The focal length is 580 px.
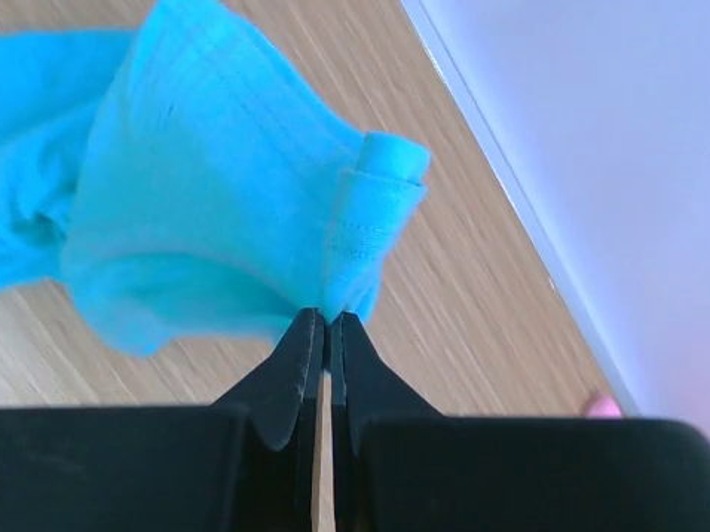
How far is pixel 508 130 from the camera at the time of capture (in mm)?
599

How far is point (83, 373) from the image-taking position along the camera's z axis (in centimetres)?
40.3

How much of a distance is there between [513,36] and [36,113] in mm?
405

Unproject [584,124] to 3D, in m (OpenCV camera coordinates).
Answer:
(0.210, -0.130, 0.532)

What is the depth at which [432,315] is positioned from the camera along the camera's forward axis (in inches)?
21.69

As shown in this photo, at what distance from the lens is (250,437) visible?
42mm

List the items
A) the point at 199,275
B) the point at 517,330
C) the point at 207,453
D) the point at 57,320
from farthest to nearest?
1. the point at 517,330
2. the point at 57,320
3. the point at 199,275
4. the point at 207,453

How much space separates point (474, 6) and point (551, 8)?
81 millimetres

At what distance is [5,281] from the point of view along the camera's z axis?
378mm

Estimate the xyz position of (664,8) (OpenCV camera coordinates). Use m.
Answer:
(0.227, -0.189, 0.424)

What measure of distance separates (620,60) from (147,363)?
1.446ft

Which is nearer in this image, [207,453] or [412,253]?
[207,453]

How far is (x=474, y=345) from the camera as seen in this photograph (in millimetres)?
573

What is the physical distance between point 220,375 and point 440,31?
39.0cm

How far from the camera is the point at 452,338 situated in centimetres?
56.0

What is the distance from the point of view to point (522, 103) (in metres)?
0.568

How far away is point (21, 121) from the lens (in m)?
0.387

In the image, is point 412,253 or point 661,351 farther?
point 661,351

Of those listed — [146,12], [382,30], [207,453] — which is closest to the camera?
[207,453]

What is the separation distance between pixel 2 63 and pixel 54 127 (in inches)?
2.74

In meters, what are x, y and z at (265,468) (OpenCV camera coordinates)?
(-0.007, 0.016, 0.047)

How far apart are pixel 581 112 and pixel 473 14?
138 millimetres

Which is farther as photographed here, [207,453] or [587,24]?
[587,24]
